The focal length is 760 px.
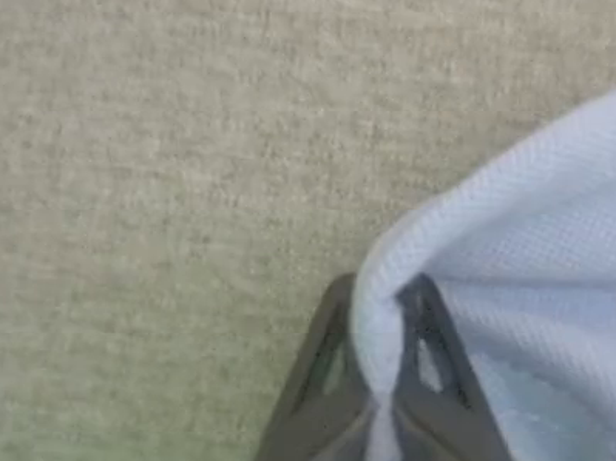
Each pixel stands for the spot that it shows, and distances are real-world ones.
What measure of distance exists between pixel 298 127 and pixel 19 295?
47mm

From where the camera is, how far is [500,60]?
120 mm

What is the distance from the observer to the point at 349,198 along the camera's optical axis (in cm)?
11.3

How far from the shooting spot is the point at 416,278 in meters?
0.094

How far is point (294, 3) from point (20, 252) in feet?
0.187

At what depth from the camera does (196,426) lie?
10.3cm

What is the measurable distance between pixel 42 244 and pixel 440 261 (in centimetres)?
5.7

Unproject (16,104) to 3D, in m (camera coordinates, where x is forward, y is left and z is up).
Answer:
(0.117, 0.044, 0.019)

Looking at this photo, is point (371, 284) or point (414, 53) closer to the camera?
point (371, 284)

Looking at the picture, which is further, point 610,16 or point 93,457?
point 610,16

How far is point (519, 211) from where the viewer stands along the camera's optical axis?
9.8 cm

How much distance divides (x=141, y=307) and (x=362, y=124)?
0.043 meters

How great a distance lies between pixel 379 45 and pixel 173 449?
0.225 ft

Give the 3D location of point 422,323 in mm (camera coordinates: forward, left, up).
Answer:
(91, -14, -11)

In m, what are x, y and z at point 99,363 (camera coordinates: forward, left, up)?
(0.106, 0.029, -0.018)

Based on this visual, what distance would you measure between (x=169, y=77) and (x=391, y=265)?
5.1cm

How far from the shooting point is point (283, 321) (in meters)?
0.107

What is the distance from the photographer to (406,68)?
0.119 meters

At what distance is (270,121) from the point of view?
11.6 centimetres

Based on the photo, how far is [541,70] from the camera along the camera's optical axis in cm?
12.0
